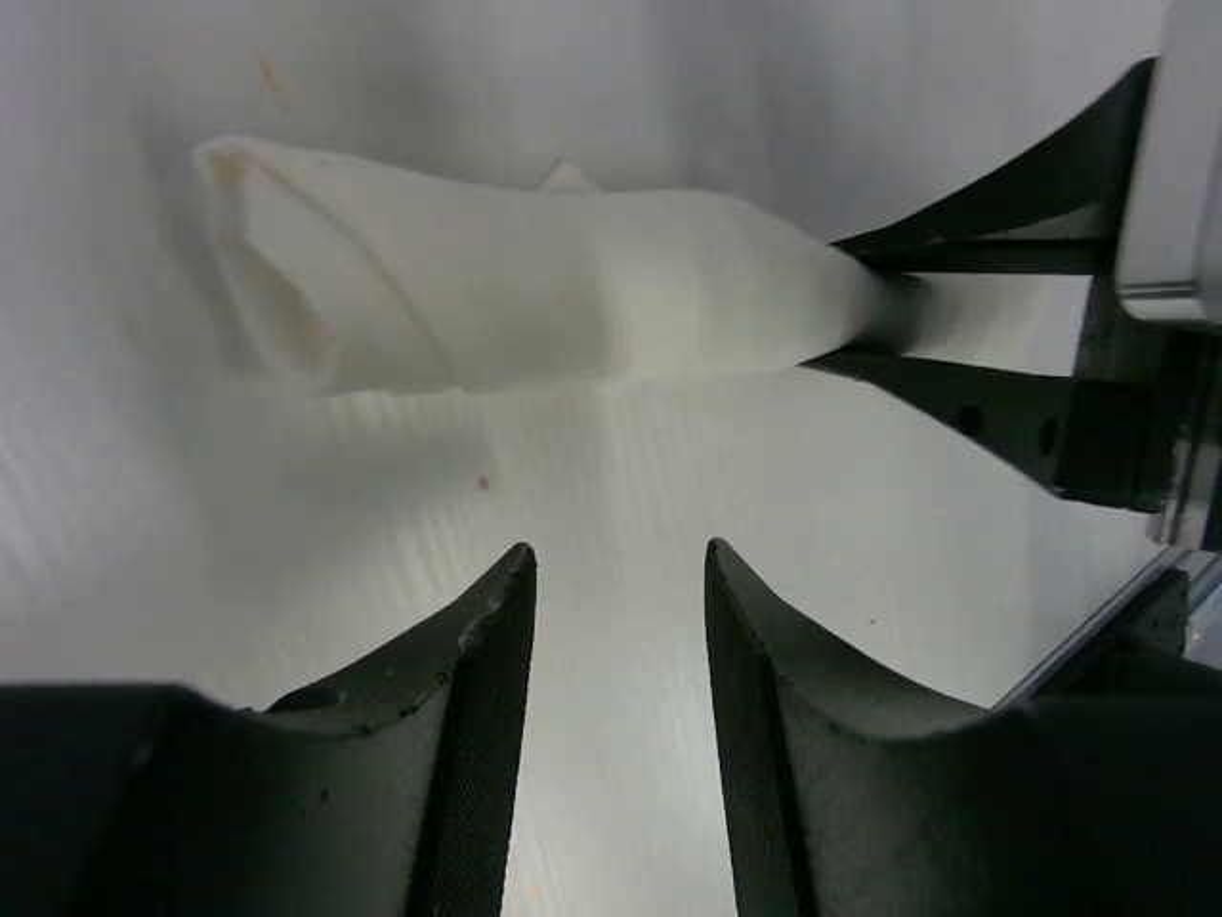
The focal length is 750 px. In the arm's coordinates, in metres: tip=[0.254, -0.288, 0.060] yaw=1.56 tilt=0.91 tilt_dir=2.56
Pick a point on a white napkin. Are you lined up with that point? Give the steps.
White napkin: pixel (375, 276)
Spot straight below the gripper: (500, 509)
Gap right in the image ≈ -0.036 m
Gap up in the image ≈ 0.055 m
Image right, in the arm's axes = (cos(yaw), sin(yaw)) = (cos(1.56), sin(1.56)) = (0.011, 1.000)
Image up, in the arm's axes = (-sin(yaw), cos(yaw)) = (-1.000, 0.011)
Move = gap right × image right + gap up × image up = -0.036 × (0.011, 1.000) + 0.055 × (-1.000, 0.011) = (-0.055, -0.035) m
New position = tip + move = (0.254, -0.288) + (-0.055, -0.035) = (0.199, -0.323) m
Distance to move = √((-0.055)² + (-0.035)²) = 0.065 m
Lined up (within 0.02 m)? 0.065 ≥ 0.02, so no
